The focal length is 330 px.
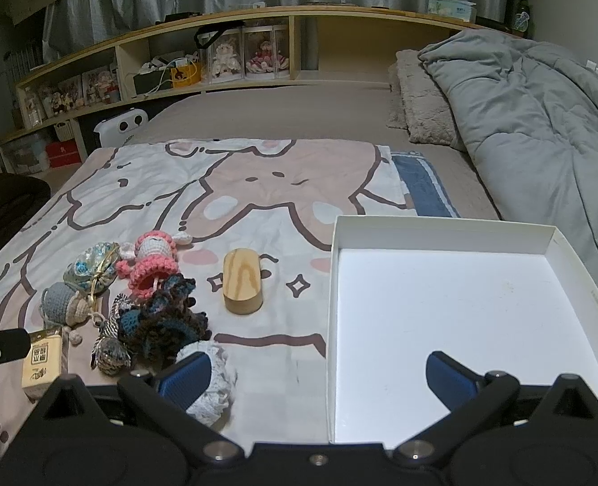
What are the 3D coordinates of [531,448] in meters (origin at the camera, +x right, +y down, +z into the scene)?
(0.044, 0.038, 0.043)

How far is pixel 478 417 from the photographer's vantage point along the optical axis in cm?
5.9

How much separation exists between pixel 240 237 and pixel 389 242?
204mm

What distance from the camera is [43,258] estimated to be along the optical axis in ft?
1.39

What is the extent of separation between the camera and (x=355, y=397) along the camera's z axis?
0.27 m

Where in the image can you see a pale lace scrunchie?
[218, 386]

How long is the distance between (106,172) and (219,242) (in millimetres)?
408

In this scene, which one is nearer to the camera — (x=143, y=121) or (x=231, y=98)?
(x=231, y=98)

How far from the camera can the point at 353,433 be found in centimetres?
24.2

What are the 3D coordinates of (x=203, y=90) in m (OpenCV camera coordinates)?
(-0.374, -0.595, 1.171)

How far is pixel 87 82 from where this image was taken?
48.62 inches

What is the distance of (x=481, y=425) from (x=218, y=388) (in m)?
0.24

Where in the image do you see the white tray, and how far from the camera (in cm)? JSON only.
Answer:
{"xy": [591, 301], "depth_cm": 28.0}

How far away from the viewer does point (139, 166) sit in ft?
2.17

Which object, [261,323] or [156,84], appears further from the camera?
[156,84]

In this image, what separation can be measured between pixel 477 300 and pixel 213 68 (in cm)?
125.1

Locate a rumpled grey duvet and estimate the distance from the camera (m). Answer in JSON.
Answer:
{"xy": [560, 139], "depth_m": 0.500}

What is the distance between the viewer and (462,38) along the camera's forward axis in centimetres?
68.6

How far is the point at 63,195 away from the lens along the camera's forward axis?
0.59 metres

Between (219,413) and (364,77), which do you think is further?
(364,77)
